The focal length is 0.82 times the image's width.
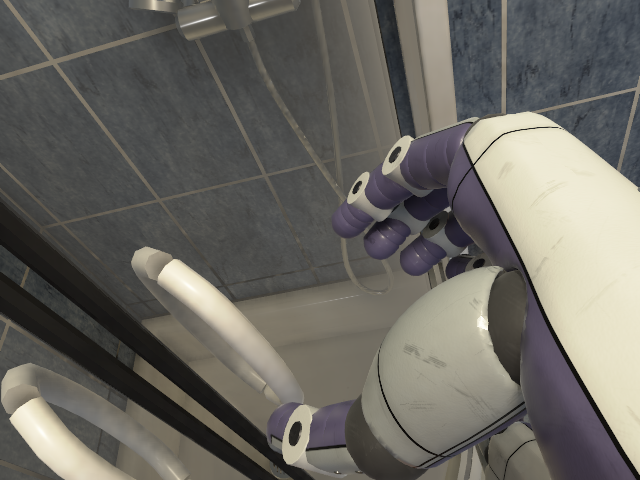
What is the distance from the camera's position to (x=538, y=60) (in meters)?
0.876

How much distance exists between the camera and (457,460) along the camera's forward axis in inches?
40.69

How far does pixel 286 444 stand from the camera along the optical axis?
0.505ft

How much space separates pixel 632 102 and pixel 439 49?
25.80 inches

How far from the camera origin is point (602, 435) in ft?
0.228

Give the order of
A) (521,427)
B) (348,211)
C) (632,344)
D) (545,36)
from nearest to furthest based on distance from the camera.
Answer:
(632,344)
(348,211)
(521,427)
(545,36)

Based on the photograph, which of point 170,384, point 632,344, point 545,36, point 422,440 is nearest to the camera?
point 632,344

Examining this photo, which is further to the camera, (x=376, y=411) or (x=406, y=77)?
(x=406, y=77)

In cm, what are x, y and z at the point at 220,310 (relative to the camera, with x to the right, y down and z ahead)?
(-4.2, 3.0, 22.6)

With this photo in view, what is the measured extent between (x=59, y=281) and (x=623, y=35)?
36.96 inches

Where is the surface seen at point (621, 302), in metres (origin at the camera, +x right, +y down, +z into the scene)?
(0.043, 0.009, 0.075)

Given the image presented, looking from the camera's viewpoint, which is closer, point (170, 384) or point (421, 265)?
point (421, 265)

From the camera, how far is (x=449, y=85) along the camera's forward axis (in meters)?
0.518

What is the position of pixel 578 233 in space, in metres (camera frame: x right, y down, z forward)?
(0.043, -0.001, 0.089)

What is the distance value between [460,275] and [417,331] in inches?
0.56

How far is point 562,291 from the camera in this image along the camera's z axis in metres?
0.083

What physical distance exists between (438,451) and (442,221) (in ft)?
0.381

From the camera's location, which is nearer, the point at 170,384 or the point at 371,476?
the point at 371,476

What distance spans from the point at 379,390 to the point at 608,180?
6.1 centimetres

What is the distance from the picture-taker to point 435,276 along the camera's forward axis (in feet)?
4.192

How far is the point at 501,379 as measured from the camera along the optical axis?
0.094 meters

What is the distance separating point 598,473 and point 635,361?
1.6 cm

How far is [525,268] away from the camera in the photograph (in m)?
0.094
